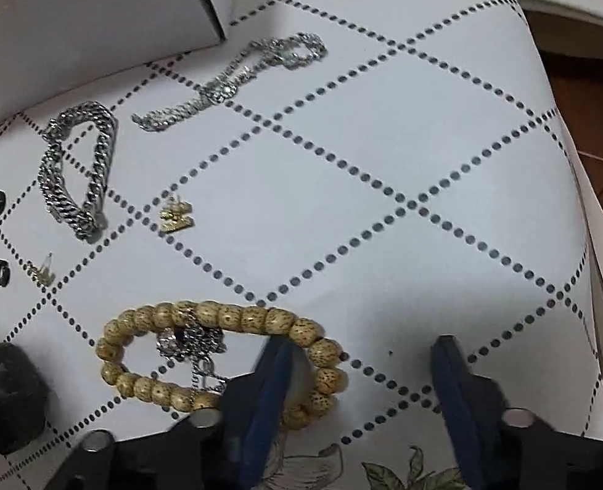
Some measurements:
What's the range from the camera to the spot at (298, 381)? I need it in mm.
125
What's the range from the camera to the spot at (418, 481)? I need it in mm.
116
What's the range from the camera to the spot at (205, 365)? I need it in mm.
134
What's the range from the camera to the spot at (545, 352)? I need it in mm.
112
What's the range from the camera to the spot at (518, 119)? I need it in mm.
124
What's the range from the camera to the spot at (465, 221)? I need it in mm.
124
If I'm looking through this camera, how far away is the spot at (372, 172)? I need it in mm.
133
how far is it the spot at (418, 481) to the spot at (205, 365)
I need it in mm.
90
